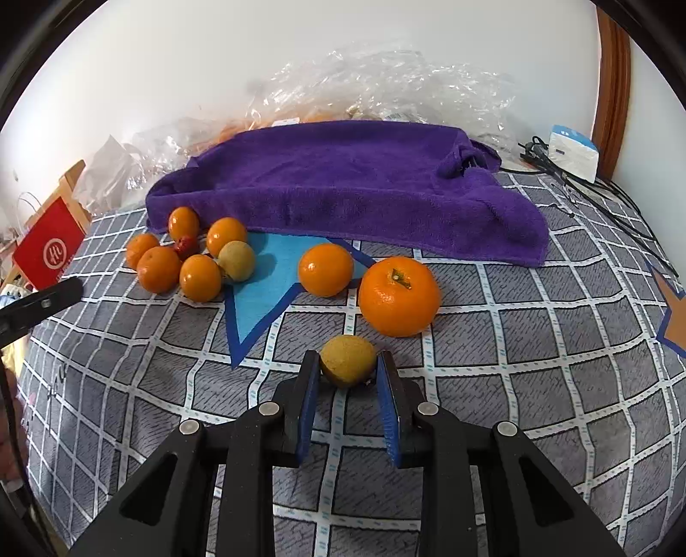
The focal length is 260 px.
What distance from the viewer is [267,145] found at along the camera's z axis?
33.0cm

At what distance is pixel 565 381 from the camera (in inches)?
3.98

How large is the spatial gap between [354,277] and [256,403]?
0.313 ft

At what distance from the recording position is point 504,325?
0.131m

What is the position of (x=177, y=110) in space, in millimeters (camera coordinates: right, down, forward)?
(-396, -420, 407)

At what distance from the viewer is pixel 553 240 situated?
170 mm

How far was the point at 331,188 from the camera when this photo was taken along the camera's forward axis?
16.9 cm

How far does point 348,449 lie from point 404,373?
45mm

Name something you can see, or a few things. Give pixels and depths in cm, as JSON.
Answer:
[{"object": "green stem", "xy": [401, 279], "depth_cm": 11.9}, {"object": "table", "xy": [514, 385], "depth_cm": 10.8}, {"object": "plush purple towel", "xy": [365, 188], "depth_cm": 16.5}]

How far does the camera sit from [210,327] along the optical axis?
0.491 feet

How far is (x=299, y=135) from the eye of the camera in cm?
32.1

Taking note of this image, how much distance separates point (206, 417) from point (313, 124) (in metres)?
0.360

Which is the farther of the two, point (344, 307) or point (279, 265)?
point (279, 265)

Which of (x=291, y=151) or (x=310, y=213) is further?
(x=291, y=151)

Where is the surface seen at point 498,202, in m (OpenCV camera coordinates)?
(0.099, -0.059, 0.146)

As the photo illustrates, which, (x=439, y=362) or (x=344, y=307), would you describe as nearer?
(x=439, y=362)

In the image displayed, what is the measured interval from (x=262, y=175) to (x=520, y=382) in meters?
0.308

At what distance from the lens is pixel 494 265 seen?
15.9 centimetres
